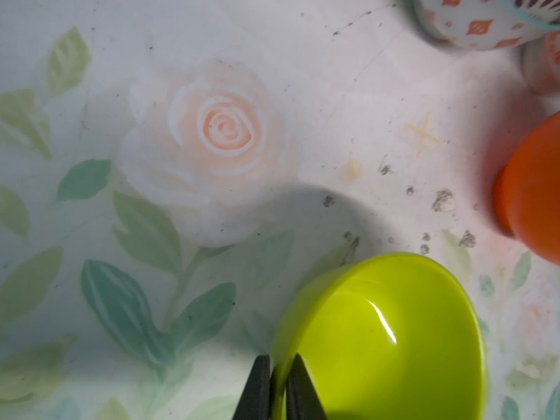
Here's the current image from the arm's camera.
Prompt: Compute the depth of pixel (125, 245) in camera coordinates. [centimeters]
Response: Approx. 11.7 cm

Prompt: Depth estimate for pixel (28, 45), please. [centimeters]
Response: Approx. 11.2 cm

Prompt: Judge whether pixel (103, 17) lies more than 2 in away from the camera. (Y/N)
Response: Y

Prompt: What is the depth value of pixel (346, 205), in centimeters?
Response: Approx. 15.3 cm

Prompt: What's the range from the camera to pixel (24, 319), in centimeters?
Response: Approx. 10.4 cm

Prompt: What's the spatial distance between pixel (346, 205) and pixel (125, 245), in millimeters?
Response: Approx. 127 mm

